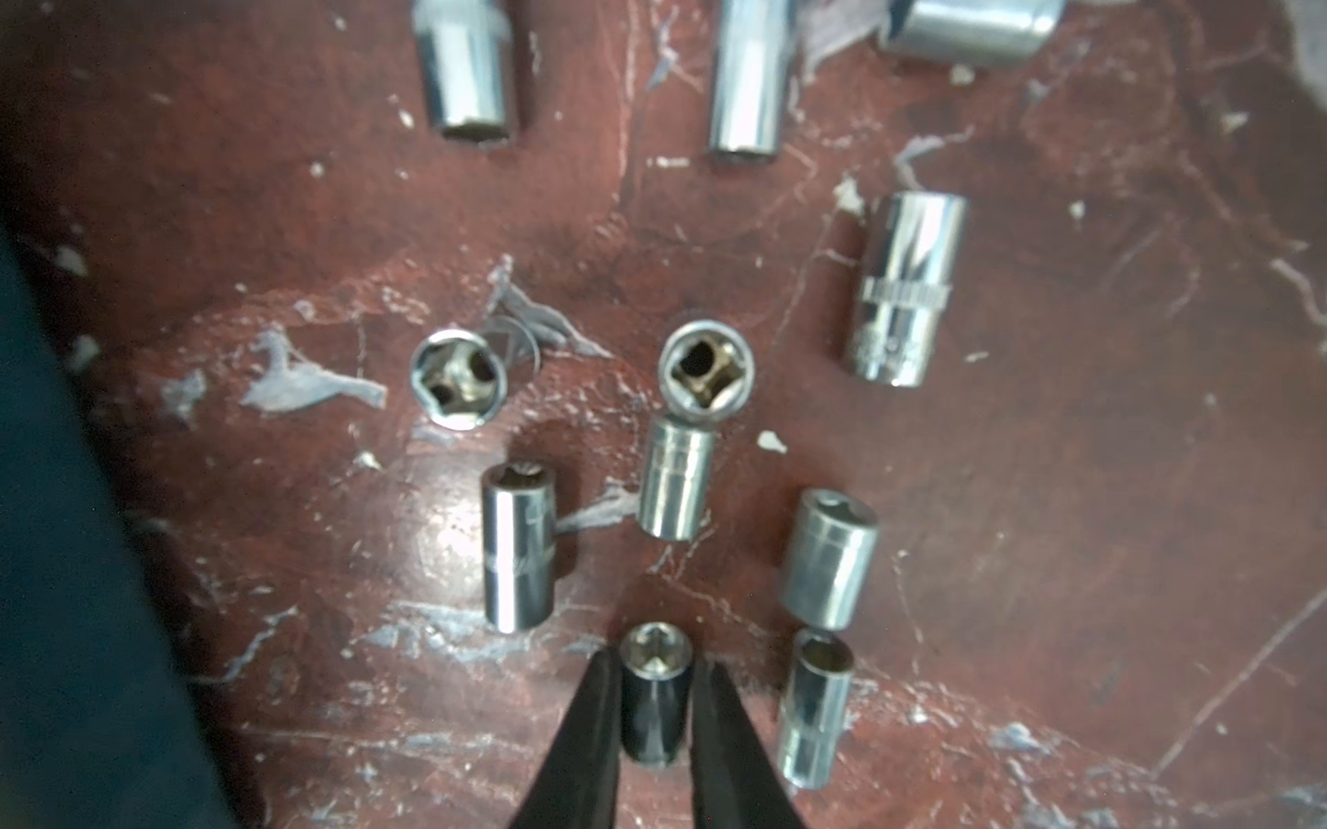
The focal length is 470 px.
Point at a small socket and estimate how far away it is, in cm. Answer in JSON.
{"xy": [707, 360], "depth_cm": 5.9}
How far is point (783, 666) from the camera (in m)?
0.099
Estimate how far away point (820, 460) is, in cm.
8.7
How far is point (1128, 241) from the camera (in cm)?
7.7
